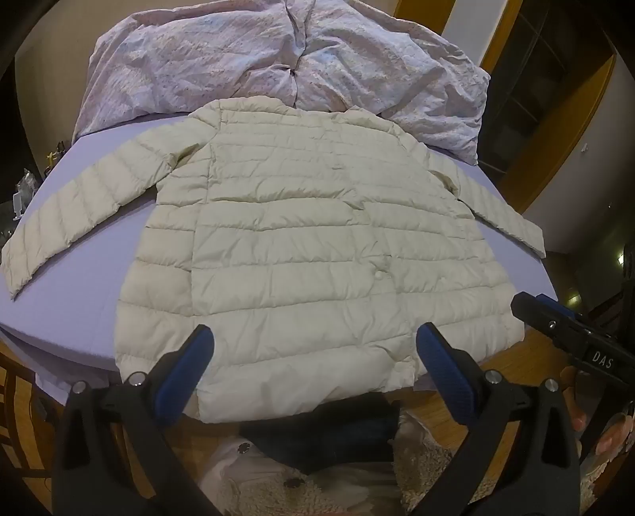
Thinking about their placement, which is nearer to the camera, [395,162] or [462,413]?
[462,413]

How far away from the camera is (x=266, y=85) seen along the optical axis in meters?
0.432

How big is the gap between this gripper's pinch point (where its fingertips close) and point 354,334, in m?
0.090

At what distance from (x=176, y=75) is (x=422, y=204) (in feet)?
1.881

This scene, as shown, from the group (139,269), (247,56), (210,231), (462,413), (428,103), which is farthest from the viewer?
(428,103)

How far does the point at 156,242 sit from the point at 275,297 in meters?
0.141

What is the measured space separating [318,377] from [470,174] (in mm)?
695

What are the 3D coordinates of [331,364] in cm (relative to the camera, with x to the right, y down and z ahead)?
(1.3, 8.7, 18.8)

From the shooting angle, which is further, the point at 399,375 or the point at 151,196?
the point at 151,196

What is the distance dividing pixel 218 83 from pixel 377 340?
0.556 metres

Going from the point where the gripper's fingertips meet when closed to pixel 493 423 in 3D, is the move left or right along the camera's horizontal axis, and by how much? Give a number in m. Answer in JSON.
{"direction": "right", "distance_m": 0.051}

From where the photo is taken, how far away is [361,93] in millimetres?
478

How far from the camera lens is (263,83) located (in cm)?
42.7

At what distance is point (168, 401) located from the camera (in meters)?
0.061

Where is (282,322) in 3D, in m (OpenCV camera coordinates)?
(-0.029, 0.054, 0.204)

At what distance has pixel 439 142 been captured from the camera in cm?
57.0

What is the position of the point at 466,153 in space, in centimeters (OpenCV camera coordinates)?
(45.7, -32.3, 59.4)

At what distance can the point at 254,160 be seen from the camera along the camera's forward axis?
32.7 centimetres

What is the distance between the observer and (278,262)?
23.7 cm

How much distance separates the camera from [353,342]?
0.671 ft

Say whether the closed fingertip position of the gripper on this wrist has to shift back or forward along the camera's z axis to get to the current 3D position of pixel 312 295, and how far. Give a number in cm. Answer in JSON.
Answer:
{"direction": "forward", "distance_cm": 9.4}

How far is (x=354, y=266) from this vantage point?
0.252 metres

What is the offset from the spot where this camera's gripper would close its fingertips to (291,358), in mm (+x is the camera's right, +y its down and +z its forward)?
(-21, 46, 58)

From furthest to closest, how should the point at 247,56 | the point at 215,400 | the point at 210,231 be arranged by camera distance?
the point at 247,56 > the point at 210,231 > the point at 215,400

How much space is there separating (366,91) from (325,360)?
579 millimetres

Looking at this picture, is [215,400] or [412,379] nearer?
[215,400]

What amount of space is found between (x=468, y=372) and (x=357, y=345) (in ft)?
0.469
